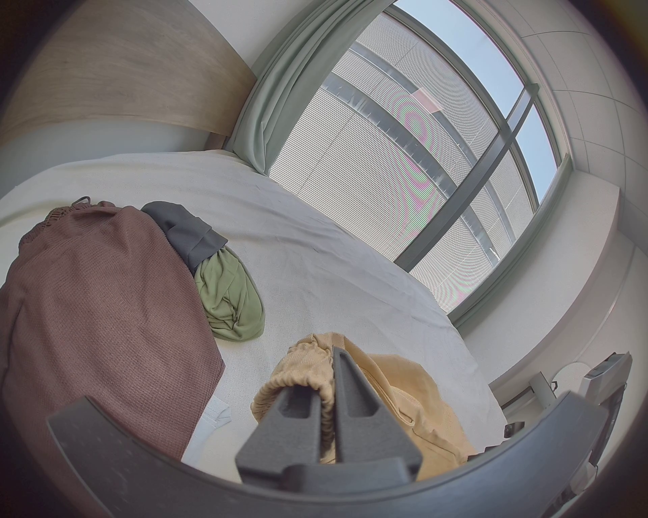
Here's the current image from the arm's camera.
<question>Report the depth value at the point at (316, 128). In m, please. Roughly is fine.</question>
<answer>About 0.94 metres.</answer>
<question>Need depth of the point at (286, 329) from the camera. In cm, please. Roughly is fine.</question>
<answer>About 27 centimetres.</answer>
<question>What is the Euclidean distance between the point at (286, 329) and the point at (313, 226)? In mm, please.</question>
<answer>About 544 millimetres.</answer>
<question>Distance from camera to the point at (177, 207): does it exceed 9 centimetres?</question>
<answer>Yes.</answer>
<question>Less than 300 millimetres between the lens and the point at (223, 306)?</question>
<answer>Yes.</answer>
